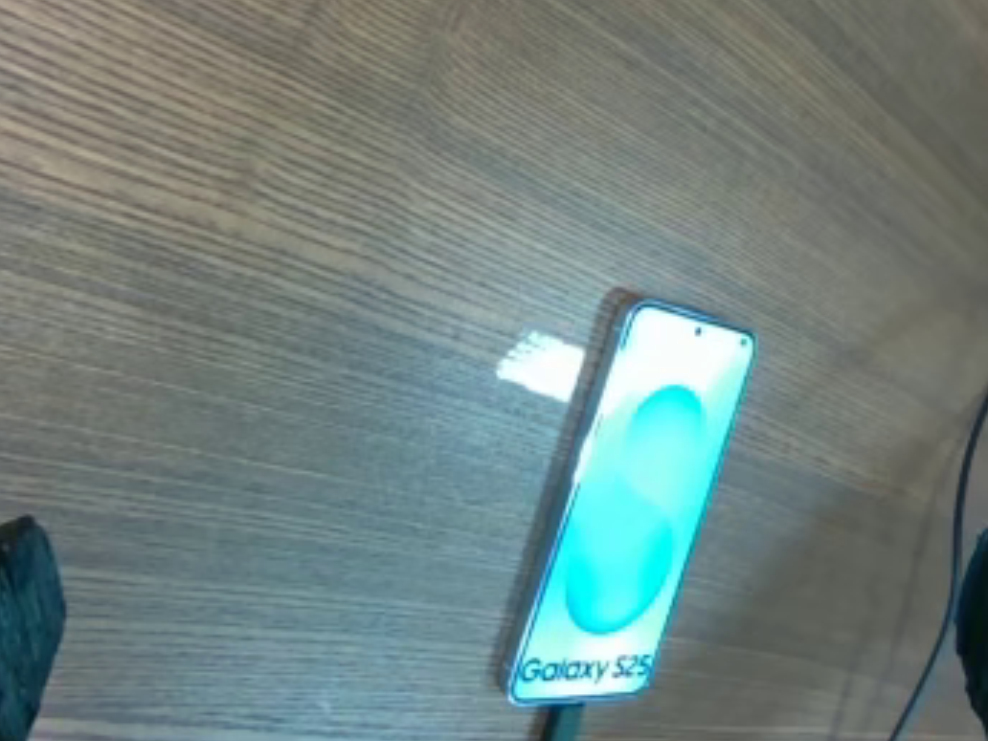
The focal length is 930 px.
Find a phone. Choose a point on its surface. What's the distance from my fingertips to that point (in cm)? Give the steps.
Where the fingertips would meet: at (514, 573), depth ≈ 9.5 cm
Phone: at (673, 380), depth ≈ 33.1 cm
Ahead = object depth - fingertip depth = 33.1 - 9.5 = 23.6 cm
Right of the fingertips ≈ 5.4 cm
Down from the fingertips ≈ 1.5 cm
Total distance = √(ahead² + right² + down²) = √(23.6² + 5.4² + 1.5²) = 24.3 cm
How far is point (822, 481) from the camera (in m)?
0.415
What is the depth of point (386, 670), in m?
0.290
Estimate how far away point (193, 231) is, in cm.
23.0
